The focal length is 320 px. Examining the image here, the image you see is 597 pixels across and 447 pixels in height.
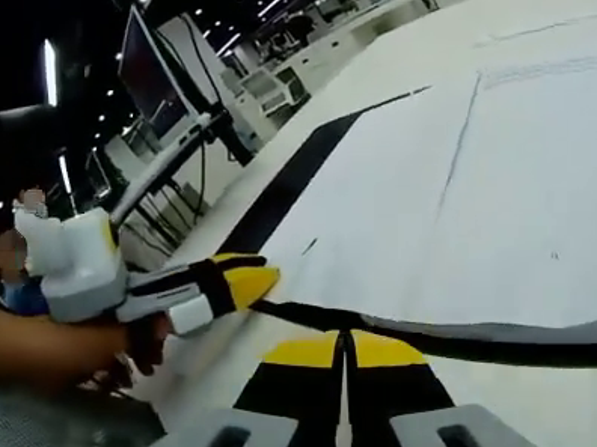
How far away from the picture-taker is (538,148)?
0.148 metres

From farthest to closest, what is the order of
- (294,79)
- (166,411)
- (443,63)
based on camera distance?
(294,79), (443,63), (166,411)

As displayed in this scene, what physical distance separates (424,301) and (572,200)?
90mm

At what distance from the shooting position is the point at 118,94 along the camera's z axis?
4864 millimetres

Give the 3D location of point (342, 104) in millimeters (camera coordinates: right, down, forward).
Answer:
(75, -209, 528)

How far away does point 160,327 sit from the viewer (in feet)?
0.663

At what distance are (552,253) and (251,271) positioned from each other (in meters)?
0.201

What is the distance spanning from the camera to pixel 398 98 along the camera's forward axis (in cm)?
38.5

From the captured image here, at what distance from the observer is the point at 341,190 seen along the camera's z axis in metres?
0.285

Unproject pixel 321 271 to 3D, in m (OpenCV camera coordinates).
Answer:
(0.015, 0.033, 0.214)

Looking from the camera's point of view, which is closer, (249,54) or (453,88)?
(453,88)

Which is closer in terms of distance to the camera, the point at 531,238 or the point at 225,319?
the point at 531,238

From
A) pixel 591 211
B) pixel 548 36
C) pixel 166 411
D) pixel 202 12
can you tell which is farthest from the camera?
pixel 202 12

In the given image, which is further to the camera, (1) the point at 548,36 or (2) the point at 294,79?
(2) the point at 294,79

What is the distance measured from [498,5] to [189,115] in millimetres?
679

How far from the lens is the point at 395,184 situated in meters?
0.232

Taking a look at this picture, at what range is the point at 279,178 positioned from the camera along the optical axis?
443 millimetres

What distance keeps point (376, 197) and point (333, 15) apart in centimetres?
592.5

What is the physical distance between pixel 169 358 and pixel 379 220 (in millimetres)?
239

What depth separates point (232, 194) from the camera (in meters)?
0.540

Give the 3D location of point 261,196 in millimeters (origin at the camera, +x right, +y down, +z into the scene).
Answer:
(-51, -36, 432)

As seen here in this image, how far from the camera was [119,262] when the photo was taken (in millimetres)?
219

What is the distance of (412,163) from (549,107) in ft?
0.390
